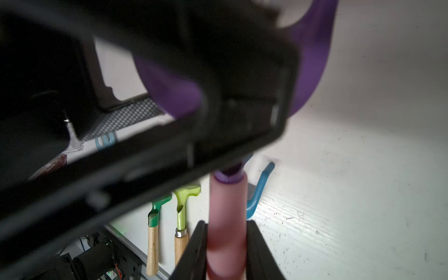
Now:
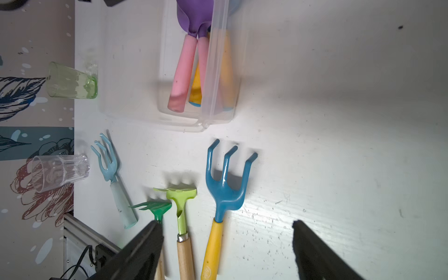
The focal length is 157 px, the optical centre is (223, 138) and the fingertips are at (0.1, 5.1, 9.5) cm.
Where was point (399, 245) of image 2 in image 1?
out of view
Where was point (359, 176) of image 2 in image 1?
[388, 210]
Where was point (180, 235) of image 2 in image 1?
[179, 230]
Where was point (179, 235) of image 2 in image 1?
[178, 230]
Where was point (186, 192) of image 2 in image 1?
[189, 188]
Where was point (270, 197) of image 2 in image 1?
[282, 211]
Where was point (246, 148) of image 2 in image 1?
[262, 156]
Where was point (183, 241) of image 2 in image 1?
[181, 237]
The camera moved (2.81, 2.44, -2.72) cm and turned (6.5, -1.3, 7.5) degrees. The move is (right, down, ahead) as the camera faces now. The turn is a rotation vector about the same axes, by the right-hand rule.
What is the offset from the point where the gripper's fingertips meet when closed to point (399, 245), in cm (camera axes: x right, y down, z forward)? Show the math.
In image 1: out of view, so can't triangulate
Depth ≈ 16.5 cm
Right of the camera ≈ 18.5 cm
Down from the camera ≈ 10.5 cm
From the fingertips = (right, down, depth) − fingertips = (18.5, 10.5, 16.5) − (0.1, 5.1, 9.5) = (18.4, 5.4, 7.0) cm
Between the fingers? no
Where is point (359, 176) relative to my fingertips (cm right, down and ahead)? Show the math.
In image 1: (388, 210)
Lens distortion: small
With the camera's turn undone = (388, 210) rotated by (-6.5, 1.3, -7.5) degrees = (415, 210)
Shift in x = 415 − 359 = 56 px
Pixels from centre = 415 − 223 = 192 px
Depth = (focal length × move right − pixels from centre × move ahead) ÷ shift = (157 × 2.81 − 192 × (-2.72)) ÷ 56 = (441.17 − (-522.24)) ÷ 56 = 963.41 ÷ 56 = 17.2 cm
Right of the camera ≈ 15.0 cm
Down from the camera ≈ 3.8 cm
From the fingertips = (right, down, depth) − fingertips = (15.0, 3.8, 17.2) − (0.1, 5.1, 9.5) = (14.9, -1.3, 7.7) cm
Between the fingers? no
